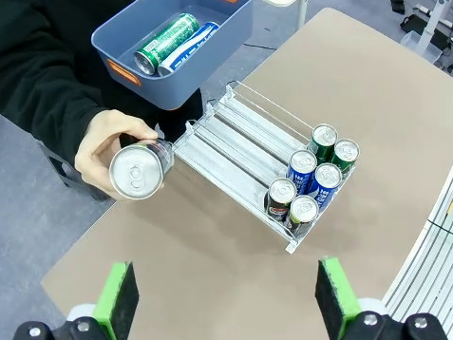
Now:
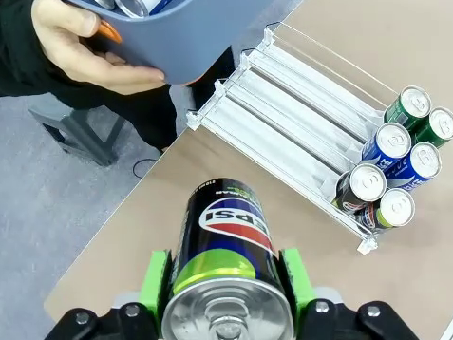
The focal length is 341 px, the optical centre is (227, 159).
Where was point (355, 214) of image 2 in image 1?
[282, 220]
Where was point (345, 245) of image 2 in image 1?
[276, 246]
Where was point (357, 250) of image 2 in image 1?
[285, 250]
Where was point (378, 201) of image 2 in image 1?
[289, 204]
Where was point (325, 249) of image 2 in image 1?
[259, 247]
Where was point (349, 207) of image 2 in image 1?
[274, 212]
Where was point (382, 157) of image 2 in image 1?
[294, 173]
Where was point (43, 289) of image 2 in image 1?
[34, 305]
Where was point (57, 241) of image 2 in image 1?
[51, 263]
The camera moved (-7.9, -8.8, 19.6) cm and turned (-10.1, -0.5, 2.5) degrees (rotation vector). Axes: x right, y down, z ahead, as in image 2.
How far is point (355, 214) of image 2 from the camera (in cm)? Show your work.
Same point in image 1: (282, 220)
Lens distortion: too large to triangulate
Depth ≈ 51.3 cm
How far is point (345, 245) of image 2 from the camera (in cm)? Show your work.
Same point in image 1: (276, 246)
Lens distortion: too large to triangulate
Depth ≈ 52.3 cm
